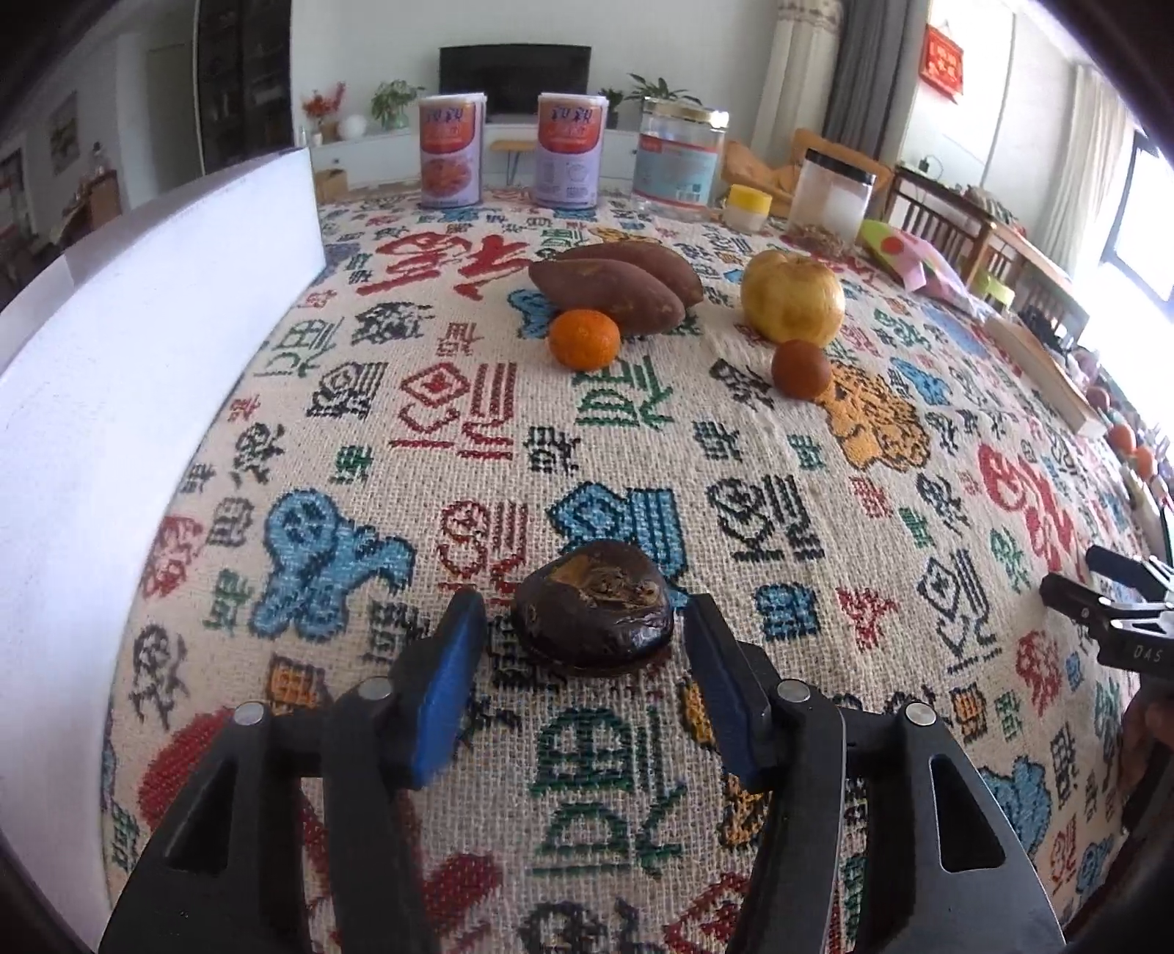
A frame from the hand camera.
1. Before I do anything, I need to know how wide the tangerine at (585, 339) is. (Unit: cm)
Best guess: 3.2 cm.
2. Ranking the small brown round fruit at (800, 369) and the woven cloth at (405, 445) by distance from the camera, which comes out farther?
That would be the small brown round fruit.
